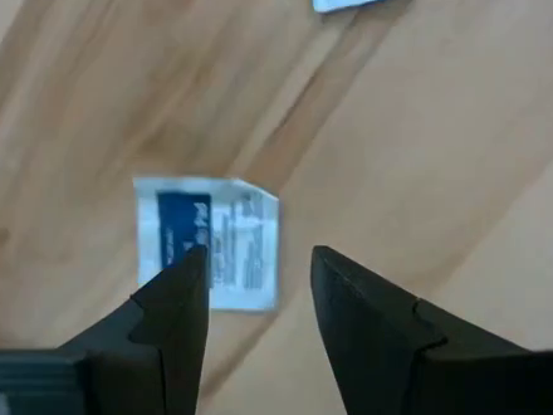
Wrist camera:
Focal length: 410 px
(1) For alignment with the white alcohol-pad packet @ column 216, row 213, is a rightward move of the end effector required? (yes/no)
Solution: no
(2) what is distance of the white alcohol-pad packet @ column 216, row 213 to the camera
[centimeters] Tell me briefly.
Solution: Depth: 15.2 cm.
